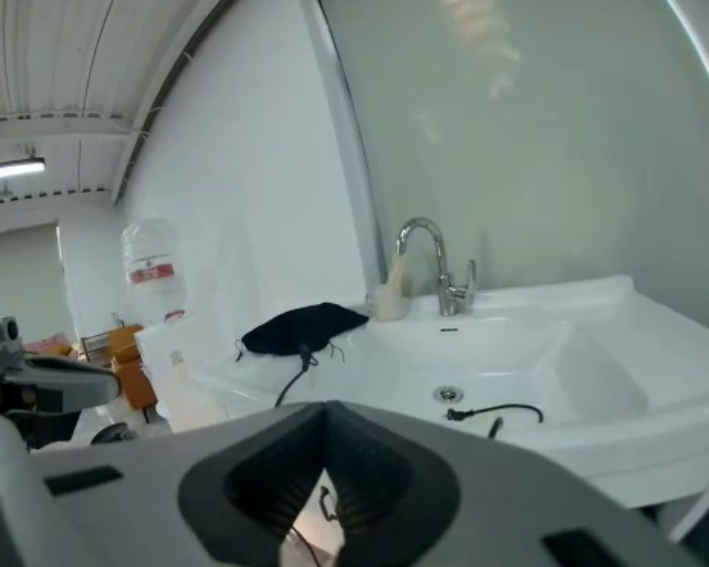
| the spot at pixel x=229, y=338 range from camera | 1.223 metres |
| depth reading for the spot at pixel x=419, y=362 | 0.593 metres |
| the spot at pixel x=142, y=130 behind the spot at pixel x=304, y=211 (depth) | 0.659 metres |
| the spot at pixel x=416, y=89 distance from lens | 0.677 metres |
| line length the spot at pixel x=419, y=362 to the spot at pixel x=416, y=89 | 0.893 metres |
| the spot at pixel x=242, y=245 depth value | 1.026 metres |
| depth of the spot at pixel x=214, y=280 | 1.207 metres |
